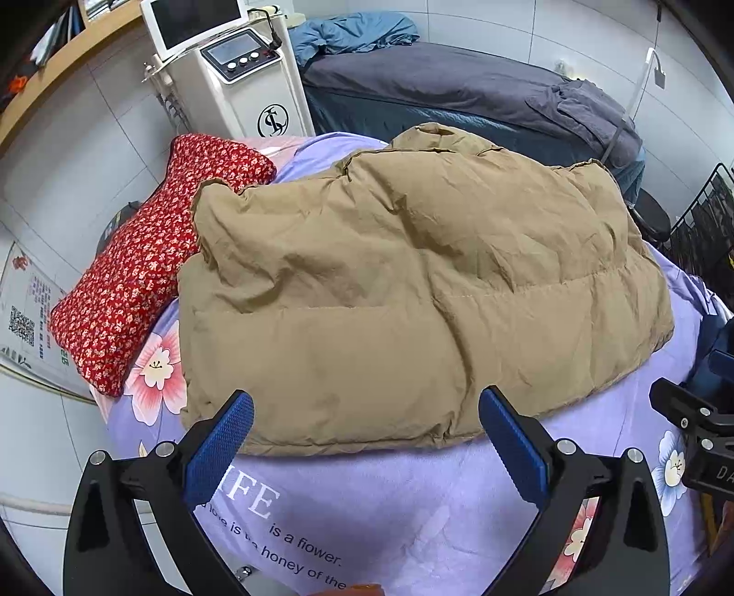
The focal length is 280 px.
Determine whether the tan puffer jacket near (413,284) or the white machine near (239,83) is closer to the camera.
tan puffer jacket

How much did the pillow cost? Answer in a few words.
Can't tell from the photo.

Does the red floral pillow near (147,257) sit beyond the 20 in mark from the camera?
no

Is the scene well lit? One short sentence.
Yes, the scene is brightly and fairly evenly lit.

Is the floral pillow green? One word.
No

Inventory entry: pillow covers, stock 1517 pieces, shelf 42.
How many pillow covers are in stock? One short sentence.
There are 1517 pieces in stock.

